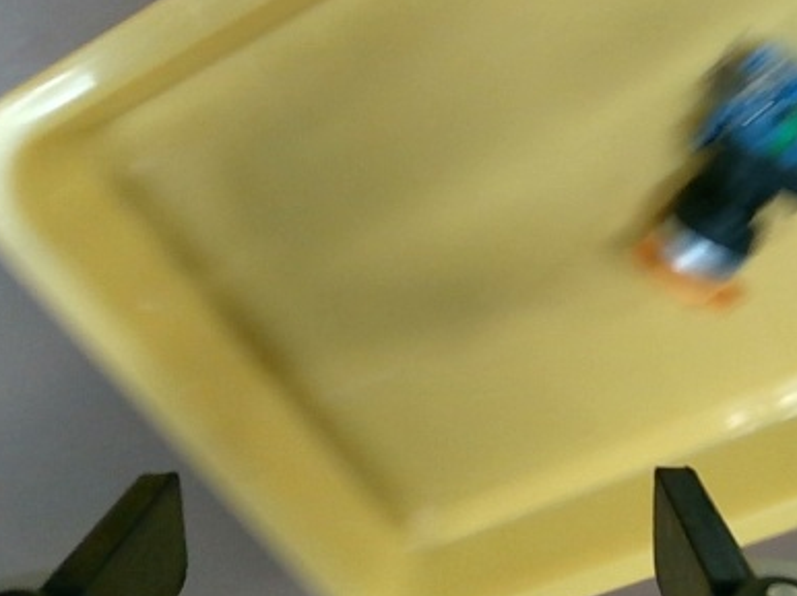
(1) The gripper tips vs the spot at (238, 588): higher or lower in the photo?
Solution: Higher
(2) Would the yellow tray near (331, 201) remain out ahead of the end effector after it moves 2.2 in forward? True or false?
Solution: True
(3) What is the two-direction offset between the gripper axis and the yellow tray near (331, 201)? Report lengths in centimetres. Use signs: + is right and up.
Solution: [-3.4, 4.5]
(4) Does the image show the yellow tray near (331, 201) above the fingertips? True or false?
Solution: True
